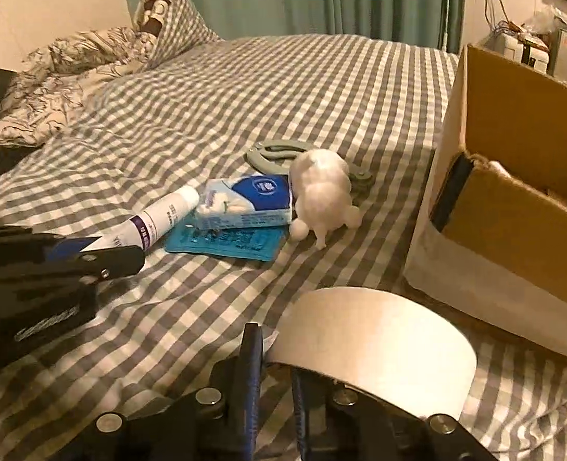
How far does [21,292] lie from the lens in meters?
0.09

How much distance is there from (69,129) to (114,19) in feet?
1.82

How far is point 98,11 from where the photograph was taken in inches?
22.53

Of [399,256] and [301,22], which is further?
[301,22]

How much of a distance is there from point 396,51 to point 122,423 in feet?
2.06

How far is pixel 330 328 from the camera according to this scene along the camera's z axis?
0.310 ft

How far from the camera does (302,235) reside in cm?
24.1

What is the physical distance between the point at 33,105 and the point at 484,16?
223.0cm

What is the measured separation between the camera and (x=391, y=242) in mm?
220

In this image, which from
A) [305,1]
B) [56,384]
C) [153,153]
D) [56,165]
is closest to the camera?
[56,384]

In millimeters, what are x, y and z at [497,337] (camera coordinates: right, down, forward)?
(136, 64, 162)

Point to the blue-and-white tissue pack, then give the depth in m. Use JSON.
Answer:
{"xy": [247, 201], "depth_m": 0.243}

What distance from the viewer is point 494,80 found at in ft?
0.67

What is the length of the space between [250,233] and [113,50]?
0.59 metres

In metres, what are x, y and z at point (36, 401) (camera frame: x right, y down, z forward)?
(-0.150, 0.101, 0.130)

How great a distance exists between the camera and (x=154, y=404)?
14.9 centimetres

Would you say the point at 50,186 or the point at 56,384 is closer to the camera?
the point at 56,384

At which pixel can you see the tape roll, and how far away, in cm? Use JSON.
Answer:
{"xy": [379, 344], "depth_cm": 8.6}

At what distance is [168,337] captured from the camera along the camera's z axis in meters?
0.19
